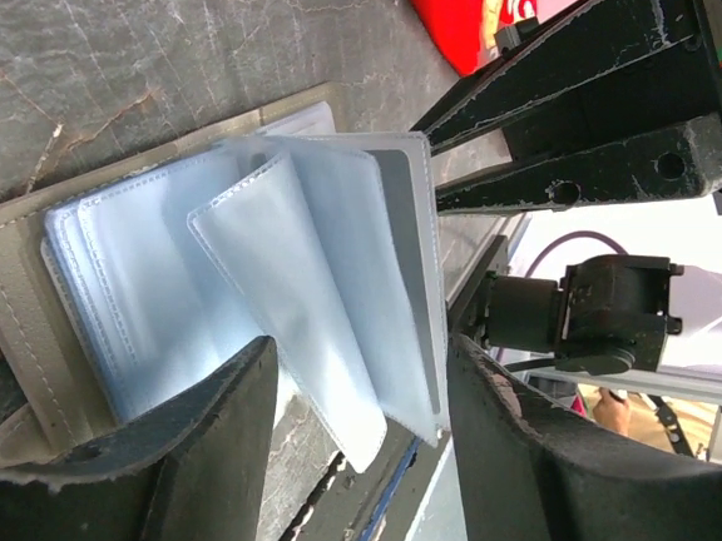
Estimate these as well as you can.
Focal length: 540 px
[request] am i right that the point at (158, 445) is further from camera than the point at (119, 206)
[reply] no
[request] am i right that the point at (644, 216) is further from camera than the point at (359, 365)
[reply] yes
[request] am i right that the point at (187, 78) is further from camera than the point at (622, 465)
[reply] yes
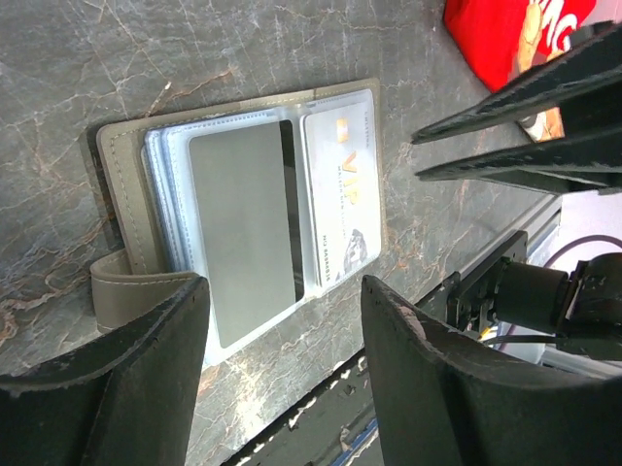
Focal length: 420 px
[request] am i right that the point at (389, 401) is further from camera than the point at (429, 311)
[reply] no
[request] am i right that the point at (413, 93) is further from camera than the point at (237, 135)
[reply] yes
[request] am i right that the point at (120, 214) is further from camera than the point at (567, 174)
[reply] no
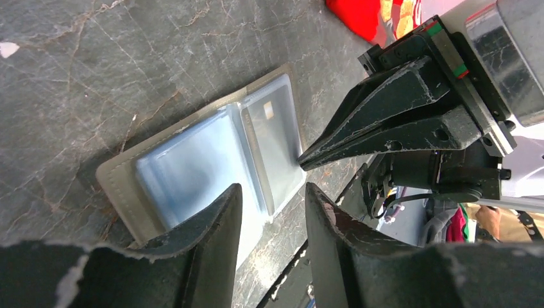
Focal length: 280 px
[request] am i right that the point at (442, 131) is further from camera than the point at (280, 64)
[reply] no
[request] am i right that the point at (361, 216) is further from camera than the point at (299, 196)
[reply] yes
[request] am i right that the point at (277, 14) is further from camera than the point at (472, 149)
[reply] no
